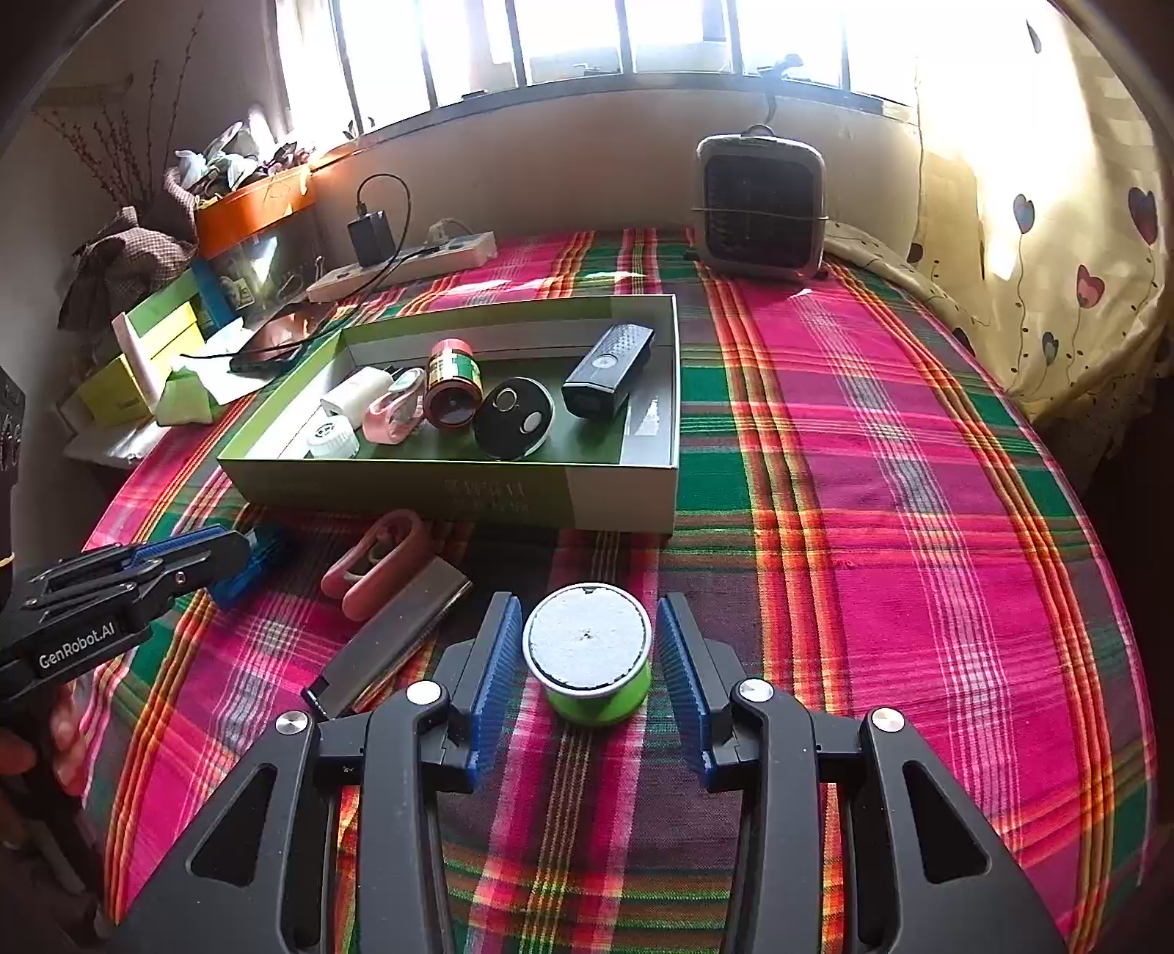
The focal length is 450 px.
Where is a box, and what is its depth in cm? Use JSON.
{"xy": [593, 475], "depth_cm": 15.3}
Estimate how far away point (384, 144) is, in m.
0.48
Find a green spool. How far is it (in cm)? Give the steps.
Position in the image: (588, 637)
Endpoints: (524, 654), (649, 654)
Span in pixels = 649 - 524 = 125 px
Actual span: about 3.1 cm
Depth = focal length * actual span / span in pixels = 450 * 3.1 / 125 = 11.2 cm
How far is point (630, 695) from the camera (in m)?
0.12
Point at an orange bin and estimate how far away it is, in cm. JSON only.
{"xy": [254, 207], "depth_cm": 41.4}
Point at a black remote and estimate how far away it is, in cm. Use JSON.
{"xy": [596, 389], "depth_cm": 20.4}
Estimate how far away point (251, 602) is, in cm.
16.7
